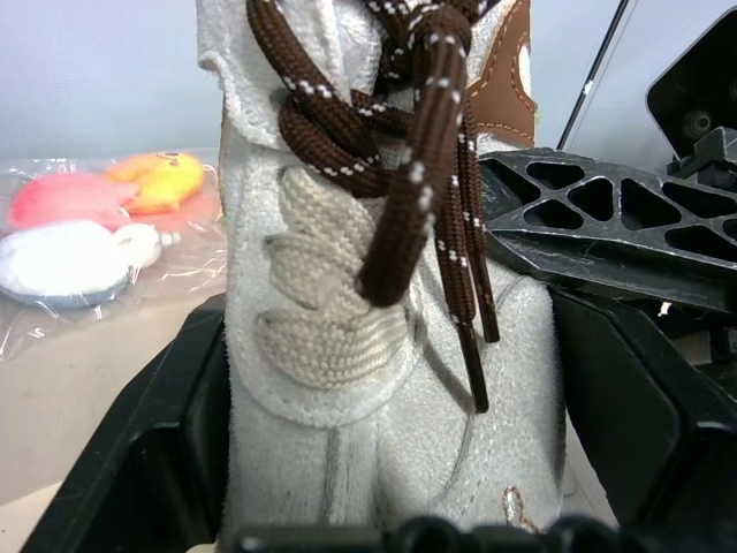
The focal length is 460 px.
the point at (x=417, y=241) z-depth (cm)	5
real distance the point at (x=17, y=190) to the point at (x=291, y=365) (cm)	47
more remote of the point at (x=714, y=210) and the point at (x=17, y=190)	point at (x=17, y=190)
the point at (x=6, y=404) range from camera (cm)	28
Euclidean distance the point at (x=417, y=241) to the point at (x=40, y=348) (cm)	36
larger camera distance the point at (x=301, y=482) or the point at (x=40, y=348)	point at (x=40, y=348)
